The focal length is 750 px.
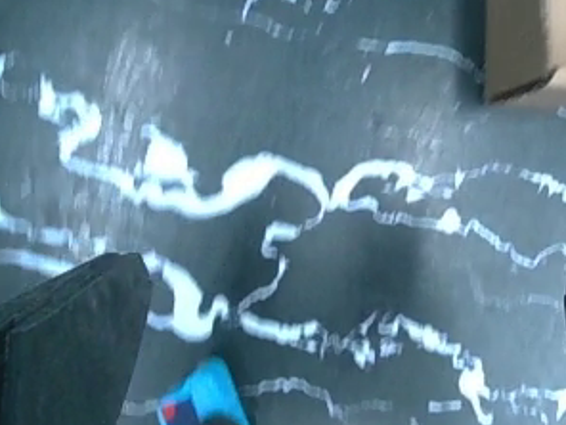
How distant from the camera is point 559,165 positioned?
0.827ft

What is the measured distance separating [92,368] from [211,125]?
5.36 inches

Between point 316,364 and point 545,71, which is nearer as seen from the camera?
point 545,71

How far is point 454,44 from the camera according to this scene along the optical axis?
25.0 centimetres

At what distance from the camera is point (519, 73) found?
216 millimetres

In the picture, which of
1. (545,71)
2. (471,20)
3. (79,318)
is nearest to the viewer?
(79,318)

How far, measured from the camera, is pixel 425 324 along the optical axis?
0.255 meters

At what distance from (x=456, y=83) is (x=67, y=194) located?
13.3 centimetres

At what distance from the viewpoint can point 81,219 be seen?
25.4cm

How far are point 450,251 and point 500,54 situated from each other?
0.224 feet

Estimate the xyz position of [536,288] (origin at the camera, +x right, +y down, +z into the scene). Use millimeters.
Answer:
(88, 26, 254)

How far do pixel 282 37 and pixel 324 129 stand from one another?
0.033m

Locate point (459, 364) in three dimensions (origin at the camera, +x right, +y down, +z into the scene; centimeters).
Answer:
(6.1, 5.2, 25.6)

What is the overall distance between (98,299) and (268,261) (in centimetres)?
12.9

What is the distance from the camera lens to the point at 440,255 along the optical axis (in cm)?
25.4

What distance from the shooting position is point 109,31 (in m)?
0.251

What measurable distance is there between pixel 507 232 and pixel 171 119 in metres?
0.119

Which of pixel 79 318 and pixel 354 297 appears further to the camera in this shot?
pixel 354 297

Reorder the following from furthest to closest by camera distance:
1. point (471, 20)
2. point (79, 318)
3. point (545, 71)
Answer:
point (471, 20) > point (545, 71) > point (79, 318)

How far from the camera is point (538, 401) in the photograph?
256 mm

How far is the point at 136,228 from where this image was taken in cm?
25.4

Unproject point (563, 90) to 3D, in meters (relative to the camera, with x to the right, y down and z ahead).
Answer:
(0.078, -0.034, 0.202)

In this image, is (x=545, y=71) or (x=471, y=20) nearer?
(x=545, y=71)
